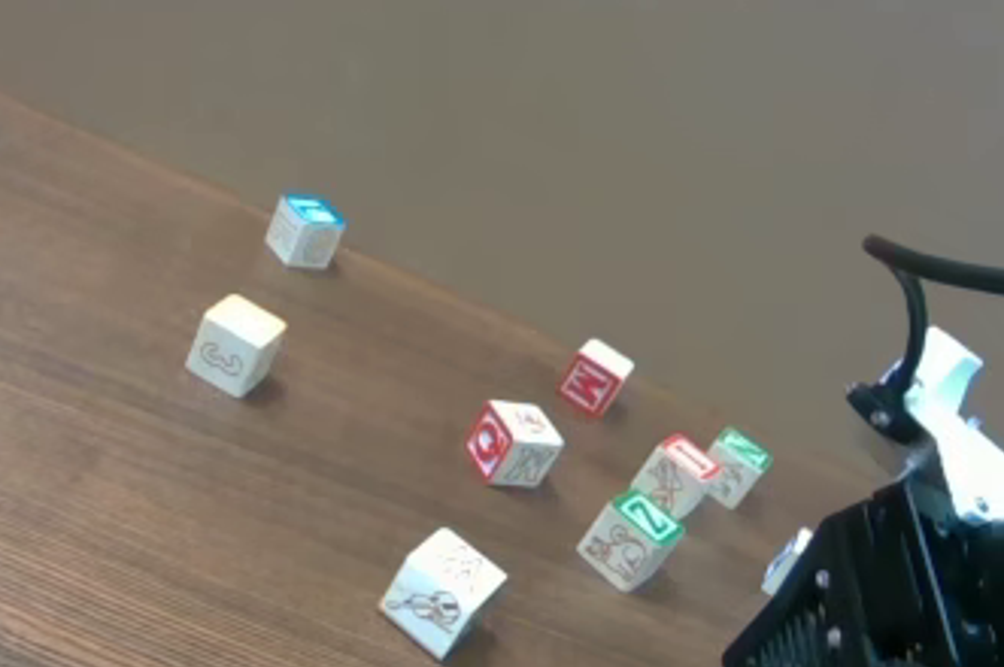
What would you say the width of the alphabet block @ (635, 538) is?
Probably around 3.4 cm.
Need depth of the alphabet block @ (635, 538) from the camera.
I'd say 43.1 cm.
